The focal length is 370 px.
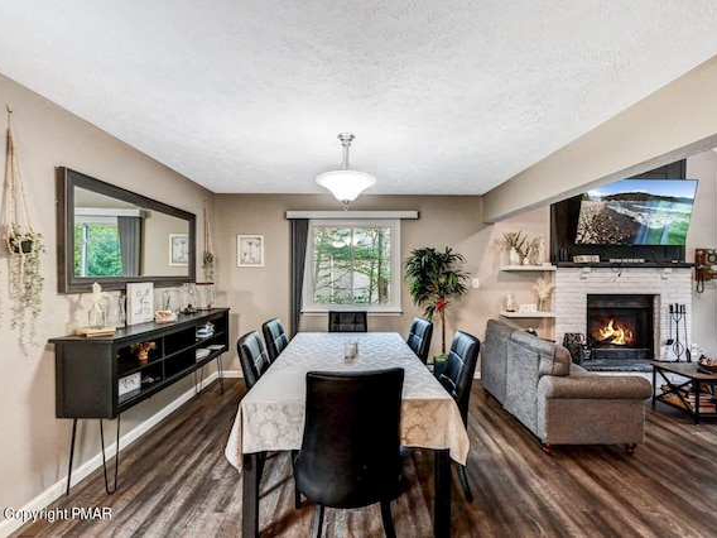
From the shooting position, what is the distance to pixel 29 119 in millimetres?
2167

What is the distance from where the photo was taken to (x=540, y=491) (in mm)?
2421

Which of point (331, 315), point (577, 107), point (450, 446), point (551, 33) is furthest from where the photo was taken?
point (331, 315)

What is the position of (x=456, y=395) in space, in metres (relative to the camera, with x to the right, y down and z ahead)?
(0.60, 0.77, 2.26)

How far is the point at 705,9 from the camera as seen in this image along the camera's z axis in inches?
55.4

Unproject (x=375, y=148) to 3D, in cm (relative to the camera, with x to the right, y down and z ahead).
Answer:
(14, -101, 308)

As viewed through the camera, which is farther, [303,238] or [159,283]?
[303,238]

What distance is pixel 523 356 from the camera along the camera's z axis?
3.33 m

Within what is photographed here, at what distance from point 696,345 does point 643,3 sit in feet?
18.2

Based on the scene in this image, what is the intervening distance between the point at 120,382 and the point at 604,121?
12.0 feet

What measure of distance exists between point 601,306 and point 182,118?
17.9 ft

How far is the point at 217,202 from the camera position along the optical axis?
4.97 m

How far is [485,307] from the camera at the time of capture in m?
5.05

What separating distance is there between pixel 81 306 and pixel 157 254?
1.00 metres

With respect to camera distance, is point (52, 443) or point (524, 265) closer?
point (52, 443)

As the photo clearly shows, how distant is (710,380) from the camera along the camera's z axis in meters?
3.33

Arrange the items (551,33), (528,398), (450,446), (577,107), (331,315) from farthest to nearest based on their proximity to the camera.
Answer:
(331,315), (528,398), (577,107), (450,446), (551,33)

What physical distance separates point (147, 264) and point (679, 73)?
3931 mm

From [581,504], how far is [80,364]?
127 inches

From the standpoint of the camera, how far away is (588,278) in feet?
16.5

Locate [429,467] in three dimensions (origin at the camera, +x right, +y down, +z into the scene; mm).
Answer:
(528, 1469, 2729)

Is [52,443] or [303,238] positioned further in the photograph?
[303,238]

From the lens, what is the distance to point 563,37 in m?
1.60
